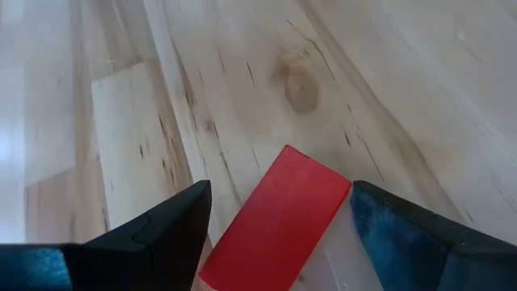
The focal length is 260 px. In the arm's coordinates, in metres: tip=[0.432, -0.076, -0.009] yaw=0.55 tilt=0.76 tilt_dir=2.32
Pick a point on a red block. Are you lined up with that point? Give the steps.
Red block: at (278, 222)
Going straight down, the gripper lands at: (284, 193)
Gap right in the image ≈ -0.002 m
Gap up in the image ≈ -0.013 m
Image right, in the arm's axes = (cos(yaw), sin(yaw)) = (cos(0.55), sin(0.55)) = (0.853, 0.523)
Image up, in the arm's axes = (-sin(yaw), cos(yaw)) = (-0.523, 0.853)
Move = gap right × image right + gap up × image up = -0.002 × (0.853, 0.523) + (-0.013) × (-0.523, 0.853) = (0.005, -0.012) m
Goal = tip + move = (0.432, -0.076) + (0.005, -0.012) = (0.437, -0.088) m
Length of the move = √(0.005² + (-0.012)²) = 0.013 m
Lined up (within 0.02 m)? 0.013 < 0.02, so yes
